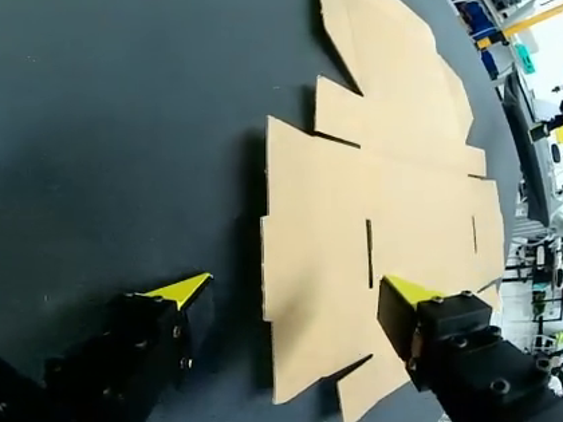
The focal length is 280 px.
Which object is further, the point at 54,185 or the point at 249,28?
the point at 249,28

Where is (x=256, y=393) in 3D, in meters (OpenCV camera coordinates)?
(-0.014, 0.093, 0.121)

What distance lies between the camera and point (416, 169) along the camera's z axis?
0.691 ft

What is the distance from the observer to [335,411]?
5.68 inches

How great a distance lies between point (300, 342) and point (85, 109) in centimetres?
14.7

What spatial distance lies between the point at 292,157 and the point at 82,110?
0.337ft

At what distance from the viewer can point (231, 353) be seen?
11.8 centimetres

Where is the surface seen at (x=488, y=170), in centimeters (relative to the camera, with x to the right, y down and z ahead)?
(30.5, -5.0, 33.4)

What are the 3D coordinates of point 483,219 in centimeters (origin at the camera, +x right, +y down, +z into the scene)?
(24.8, 1.8, 28.7)

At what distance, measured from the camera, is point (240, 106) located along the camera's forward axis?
5.33 inches

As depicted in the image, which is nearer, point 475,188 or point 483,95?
point 475,188

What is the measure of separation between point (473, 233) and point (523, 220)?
6.100 feet

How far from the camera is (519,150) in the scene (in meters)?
0.941

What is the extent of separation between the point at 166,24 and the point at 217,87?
4.7 centimetres

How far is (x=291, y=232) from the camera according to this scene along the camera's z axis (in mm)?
130

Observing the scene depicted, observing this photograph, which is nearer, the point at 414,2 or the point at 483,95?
the point at 414,2

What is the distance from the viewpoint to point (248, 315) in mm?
126

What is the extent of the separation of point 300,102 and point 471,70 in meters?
0.451

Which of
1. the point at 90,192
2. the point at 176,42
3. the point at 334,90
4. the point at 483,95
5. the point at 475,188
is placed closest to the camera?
the point at 90,192

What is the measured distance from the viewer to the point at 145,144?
10.9 cm

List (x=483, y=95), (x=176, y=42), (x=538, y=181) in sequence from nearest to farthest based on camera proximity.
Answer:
(x=176, y=42) → (x=483, y=95) → (x=538, y=181)

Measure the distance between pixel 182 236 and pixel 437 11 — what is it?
55.1 centimetres

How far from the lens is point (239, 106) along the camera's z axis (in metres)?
0.135
